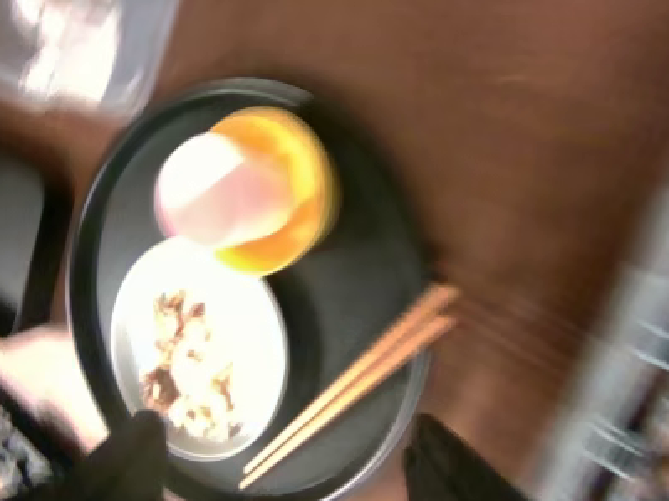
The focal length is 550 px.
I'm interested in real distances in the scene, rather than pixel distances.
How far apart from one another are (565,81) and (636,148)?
58 mm

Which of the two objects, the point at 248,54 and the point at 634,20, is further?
the point at 248,54

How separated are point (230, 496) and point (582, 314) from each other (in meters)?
0.311

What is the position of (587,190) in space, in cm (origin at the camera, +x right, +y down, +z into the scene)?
(15.4, -3.7, 34.7)

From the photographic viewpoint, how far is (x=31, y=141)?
562mm

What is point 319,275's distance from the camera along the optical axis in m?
0.420

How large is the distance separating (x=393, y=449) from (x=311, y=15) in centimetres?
32.9

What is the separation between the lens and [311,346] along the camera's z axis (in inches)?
16.68

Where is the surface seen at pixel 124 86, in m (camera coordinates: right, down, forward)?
(-0.198, -0.155, 0.492)

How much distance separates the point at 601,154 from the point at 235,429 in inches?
13.11

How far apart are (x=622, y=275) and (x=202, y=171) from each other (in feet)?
0.881

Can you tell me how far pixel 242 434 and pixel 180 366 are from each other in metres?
0.079

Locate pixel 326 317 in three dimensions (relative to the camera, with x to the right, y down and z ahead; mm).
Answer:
(-8, 51, 418)

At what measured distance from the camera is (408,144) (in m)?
0.392

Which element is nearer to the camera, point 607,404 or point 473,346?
point 607,404

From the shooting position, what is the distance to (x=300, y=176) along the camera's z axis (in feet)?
1.195

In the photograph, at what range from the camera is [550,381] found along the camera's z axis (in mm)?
359

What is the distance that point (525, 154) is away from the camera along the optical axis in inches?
14.23

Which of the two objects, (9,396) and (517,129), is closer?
(517,129)

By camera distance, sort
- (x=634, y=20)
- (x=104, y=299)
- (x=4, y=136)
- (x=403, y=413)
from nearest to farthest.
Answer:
(x=634, y=20) → (x=403, y=413) → (x=104, y=299) → (x=4, y=136)

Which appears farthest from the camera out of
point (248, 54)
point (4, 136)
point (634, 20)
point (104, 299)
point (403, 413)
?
point (4, 136)

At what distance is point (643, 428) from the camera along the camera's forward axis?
32.7cm

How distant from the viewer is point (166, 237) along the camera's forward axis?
483mm
